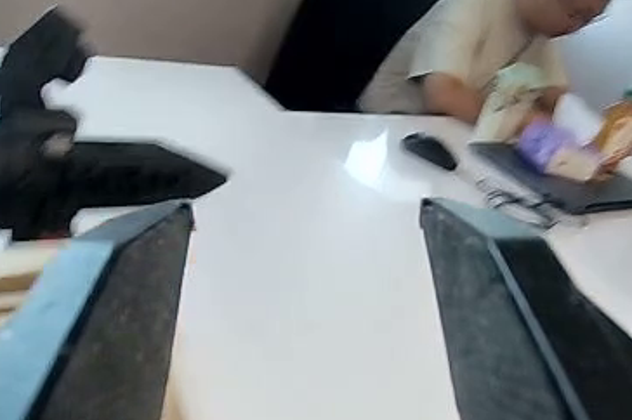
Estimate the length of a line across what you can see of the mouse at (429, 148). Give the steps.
True span ~ 8.4 cm
Edges: (407, 137), (457, 162)
Apparent span = sqrt((457 - 407)**2 + (162 - 137)**2) = 56 px
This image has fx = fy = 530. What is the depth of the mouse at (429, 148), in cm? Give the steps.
Distance from the camera = focal length * true span / apparent span = 530 * 8.4 / 56 = 79.5 cm
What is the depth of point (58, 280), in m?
0.070
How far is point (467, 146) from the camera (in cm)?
88.1
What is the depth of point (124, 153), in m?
0.254
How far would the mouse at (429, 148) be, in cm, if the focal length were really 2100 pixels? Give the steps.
Distance from the camera = focal length * true span / apparent span = 2100 * 8.4 / 56 = 315.0 cm
